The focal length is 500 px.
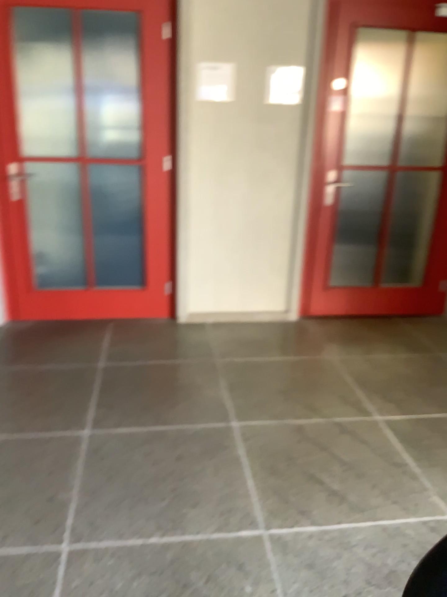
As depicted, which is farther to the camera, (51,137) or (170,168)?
(51,137)

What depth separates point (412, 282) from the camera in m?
4.12

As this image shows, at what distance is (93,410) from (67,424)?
0.50 feet

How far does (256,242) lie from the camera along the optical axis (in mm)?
3549

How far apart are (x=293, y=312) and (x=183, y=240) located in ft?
3.26

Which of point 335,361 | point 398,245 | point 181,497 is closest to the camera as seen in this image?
point 181,497

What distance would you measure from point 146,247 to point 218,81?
118cm

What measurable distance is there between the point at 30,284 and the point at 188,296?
1.10 meters

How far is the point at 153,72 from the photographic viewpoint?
3150mm

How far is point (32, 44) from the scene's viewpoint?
3750mm

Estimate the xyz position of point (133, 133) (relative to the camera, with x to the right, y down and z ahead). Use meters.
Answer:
(-0.60, -1.07, 3.29)

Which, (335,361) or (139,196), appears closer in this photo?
(335,361)

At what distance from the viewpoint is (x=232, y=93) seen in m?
3.20

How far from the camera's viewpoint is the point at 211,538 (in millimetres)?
1772

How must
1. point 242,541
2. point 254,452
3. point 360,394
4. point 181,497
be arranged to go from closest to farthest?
point 242,541 → point 181,497 → point 254,452 → point 360,394

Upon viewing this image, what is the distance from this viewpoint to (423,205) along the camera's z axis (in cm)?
405

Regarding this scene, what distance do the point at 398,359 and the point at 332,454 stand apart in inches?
46.8

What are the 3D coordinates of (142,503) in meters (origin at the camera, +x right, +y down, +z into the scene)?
(-0.31, 0.79, 1.92)

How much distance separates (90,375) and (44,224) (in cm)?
187

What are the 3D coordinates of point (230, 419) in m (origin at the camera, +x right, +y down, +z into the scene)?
(0.03, 0.61, 2.49)

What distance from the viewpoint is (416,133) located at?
11.3 feet

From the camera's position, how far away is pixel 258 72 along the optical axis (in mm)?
3178

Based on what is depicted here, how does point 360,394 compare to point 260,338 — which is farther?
point 260,338
